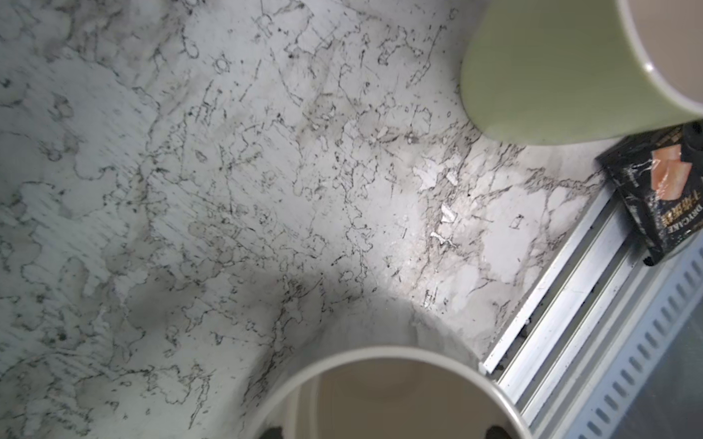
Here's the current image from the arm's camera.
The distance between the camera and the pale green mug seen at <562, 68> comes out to 0.108 m.
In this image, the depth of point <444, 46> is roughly 0.184 m.
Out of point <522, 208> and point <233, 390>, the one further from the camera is point <522, 208>.
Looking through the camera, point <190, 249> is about 0.161 m away.
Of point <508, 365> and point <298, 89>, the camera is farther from point <508, 365>.
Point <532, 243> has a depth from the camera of 0.201 m.
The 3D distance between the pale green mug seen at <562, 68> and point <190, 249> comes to 0.163 m.
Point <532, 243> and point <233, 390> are 0.188 m apart.
